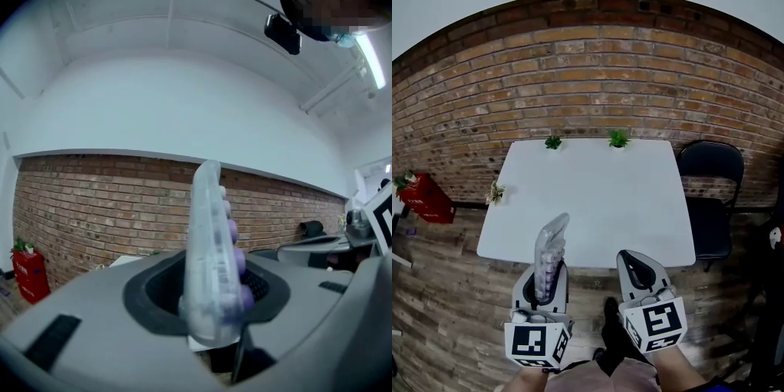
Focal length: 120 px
Prompt: Quick one: depth of the spot at pixel column 119, row 187? A rough figure will do.
Response: approximately 718mm

Prompt: Which one is deeper in the image, the spot at pixel column 290, row 177 or the spot at pixel column 151, row 100?
Response: the spot at pixel column 290, row 177

Prompt: From the camera's point of view, which is nearer: the spot at pixel column 187, row 111 or the spot at pixel column 286, row 256?
Response: the spot at pixel column 286, row 256

Prompt: Quick one: depth of the spot at pixel column 177, row 177? A rough figure will do.
Response: approximately 798mm

Prompt: how far away is the spot at pixel column 188, row 207 from the camera in this shot
A rough figure will do.
Response: approximately 785mm

Prompt: Straight-line distance, the spot at pixel column 290, row 177 to the spot at pixel column 151, row 100? A rough figure will do.
Response: approximately 1299mm

Prompt: How far do you reckon the spot at pixel column 187, row 111 is from the spot at pixel column 188, row 207? A rough figure will do.
Response: approximately 683mm

